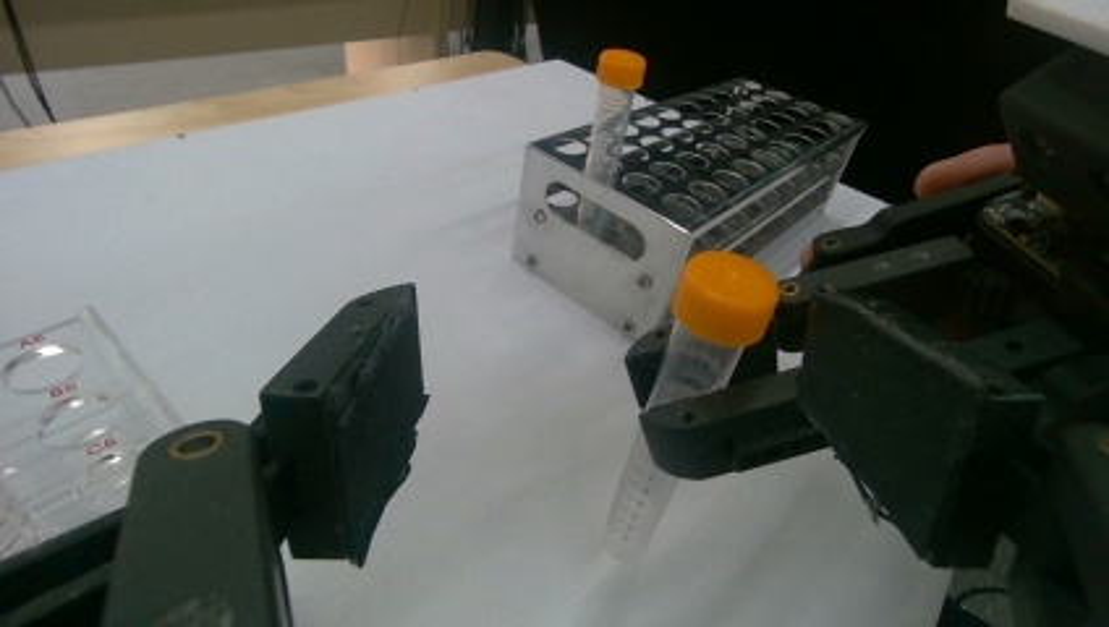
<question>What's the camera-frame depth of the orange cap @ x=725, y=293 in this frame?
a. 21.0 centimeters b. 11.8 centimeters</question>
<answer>b</answer>
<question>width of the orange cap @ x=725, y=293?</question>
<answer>1.9 centimeters</answer>
